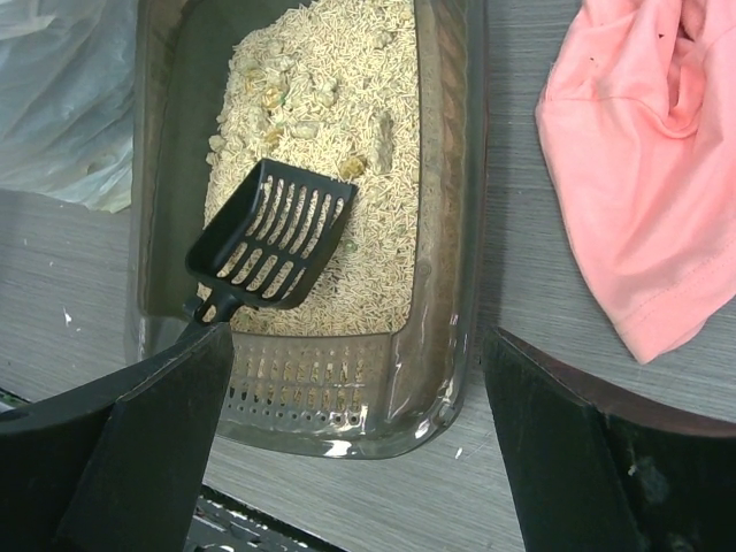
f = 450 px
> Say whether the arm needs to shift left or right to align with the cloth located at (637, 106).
Right
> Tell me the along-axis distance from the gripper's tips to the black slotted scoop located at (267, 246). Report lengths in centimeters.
17 cm
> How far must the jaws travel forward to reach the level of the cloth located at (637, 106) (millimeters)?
168 mm
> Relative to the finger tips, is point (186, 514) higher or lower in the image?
Lower
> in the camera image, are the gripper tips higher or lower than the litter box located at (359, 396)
Higher
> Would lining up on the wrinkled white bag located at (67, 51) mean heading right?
Nope
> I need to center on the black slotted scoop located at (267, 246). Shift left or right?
Left
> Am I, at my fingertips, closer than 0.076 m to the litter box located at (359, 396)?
Nope
